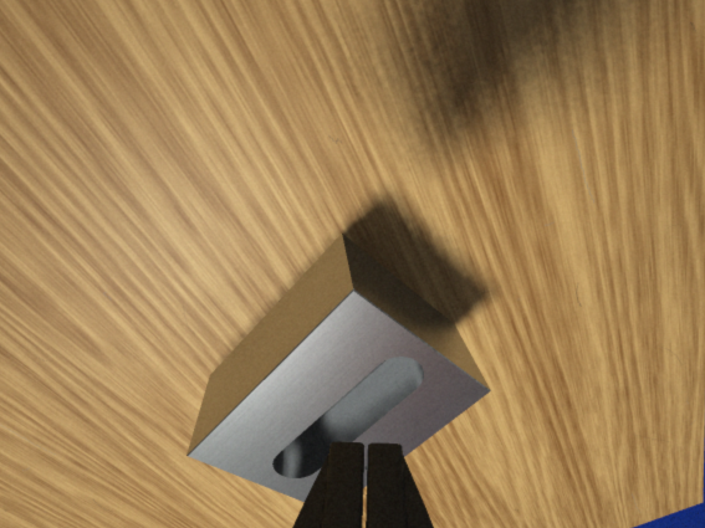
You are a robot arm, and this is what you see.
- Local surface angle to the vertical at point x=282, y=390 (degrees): 90
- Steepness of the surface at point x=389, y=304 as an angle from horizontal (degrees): 90
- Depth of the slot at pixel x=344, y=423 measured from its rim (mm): 31
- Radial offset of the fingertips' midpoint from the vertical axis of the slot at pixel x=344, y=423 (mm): 65
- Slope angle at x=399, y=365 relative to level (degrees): 90
